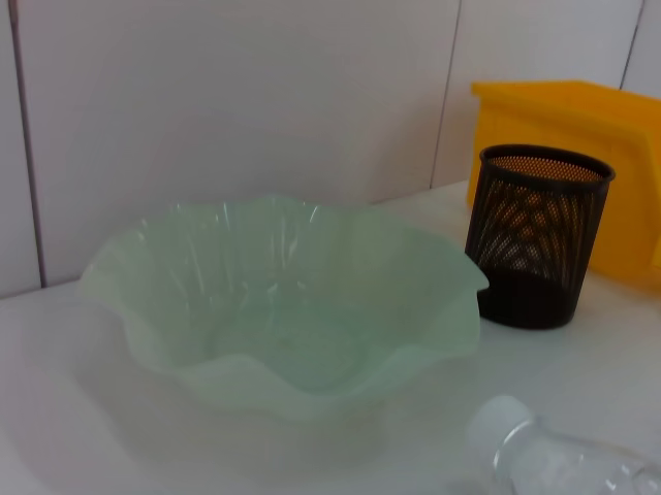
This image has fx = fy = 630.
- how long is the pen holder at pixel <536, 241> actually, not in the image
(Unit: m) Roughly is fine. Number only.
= 0.13
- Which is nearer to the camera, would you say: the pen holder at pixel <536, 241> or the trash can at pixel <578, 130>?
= pen holder
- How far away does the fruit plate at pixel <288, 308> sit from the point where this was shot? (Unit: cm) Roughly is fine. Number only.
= 41
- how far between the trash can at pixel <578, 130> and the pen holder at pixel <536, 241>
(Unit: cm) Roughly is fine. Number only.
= 14
